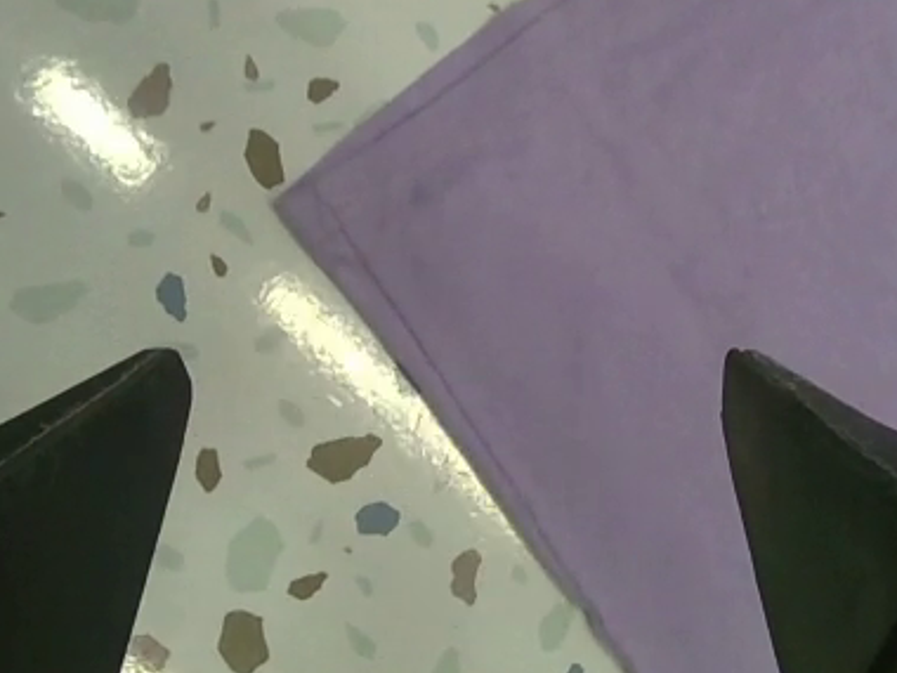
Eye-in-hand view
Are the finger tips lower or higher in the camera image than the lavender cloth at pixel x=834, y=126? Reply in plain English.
The finger tips are lower in the camera image.
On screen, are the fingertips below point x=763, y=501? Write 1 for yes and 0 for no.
0.
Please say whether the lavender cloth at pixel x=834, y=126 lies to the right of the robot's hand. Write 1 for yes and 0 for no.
1
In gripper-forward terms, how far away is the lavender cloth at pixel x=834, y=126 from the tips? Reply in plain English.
To be level with the lavender cloth at pixel x=834, y=126, the gripper must still advance 24 cm.
